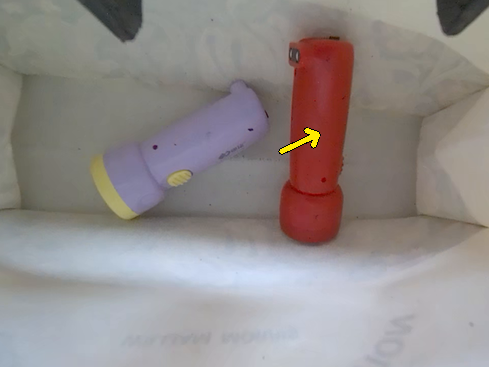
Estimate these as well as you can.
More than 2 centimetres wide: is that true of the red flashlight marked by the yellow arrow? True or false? True
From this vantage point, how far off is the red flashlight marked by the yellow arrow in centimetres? 21.4 centimetres
